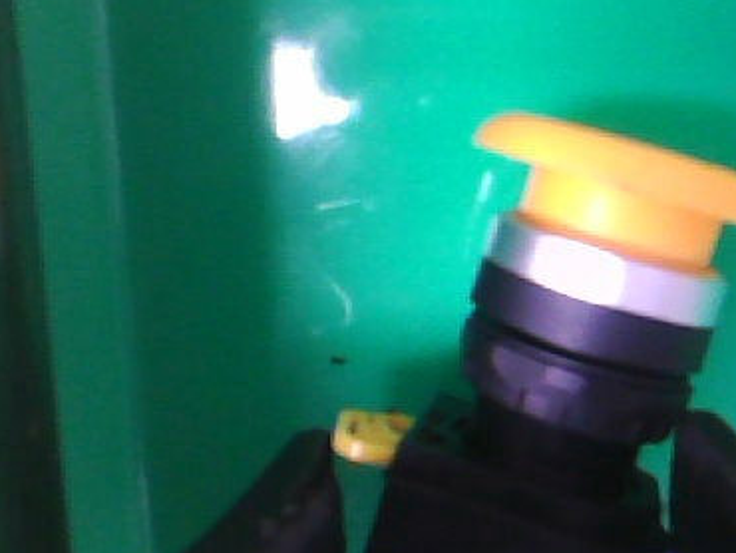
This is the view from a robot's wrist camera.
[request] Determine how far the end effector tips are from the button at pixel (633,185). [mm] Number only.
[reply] 44
